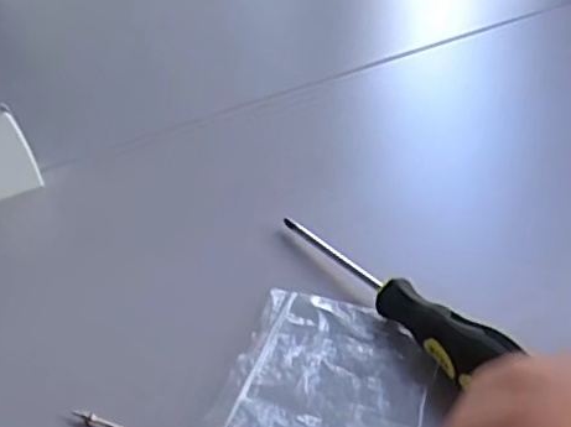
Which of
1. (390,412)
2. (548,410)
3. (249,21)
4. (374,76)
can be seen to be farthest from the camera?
(249,21)

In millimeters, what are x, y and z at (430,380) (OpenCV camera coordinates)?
(74, 85, 363)

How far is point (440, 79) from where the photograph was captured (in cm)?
72.5

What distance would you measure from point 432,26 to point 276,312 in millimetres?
1166

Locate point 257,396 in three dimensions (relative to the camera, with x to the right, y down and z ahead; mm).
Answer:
(-14, 92, 362)

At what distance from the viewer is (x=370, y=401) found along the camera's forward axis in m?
0.359

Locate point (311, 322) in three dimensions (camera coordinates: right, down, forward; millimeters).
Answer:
(15, 61, 402)

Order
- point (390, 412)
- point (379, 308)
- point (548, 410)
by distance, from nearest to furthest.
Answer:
point (548, 410), point (390, 412), point (379, 308)

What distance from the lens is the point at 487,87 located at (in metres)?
0.742

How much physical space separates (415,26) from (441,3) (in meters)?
0.111

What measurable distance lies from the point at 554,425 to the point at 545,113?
667 millimetres

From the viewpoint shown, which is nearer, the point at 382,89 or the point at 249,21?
the point at 382,89

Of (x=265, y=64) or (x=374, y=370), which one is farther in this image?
(x=265, y=64)

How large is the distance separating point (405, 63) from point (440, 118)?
0.096 meters

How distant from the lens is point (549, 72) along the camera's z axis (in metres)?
0.732

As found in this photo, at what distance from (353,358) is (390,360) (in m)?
0.020

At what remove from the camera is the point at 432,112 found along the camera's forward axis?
768 millimetres

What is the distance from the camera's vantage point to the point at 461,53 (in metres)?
0.697

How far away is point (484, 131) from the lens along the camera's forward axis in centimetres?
78.9

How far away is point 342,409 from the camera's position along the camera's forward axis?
35.7 cm

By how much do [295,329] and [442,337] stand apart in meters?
0.083

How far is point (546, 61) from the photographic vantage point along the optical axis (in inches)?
28.41

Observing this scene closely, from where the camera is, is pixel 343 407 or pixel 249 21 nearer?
pixel 343 407
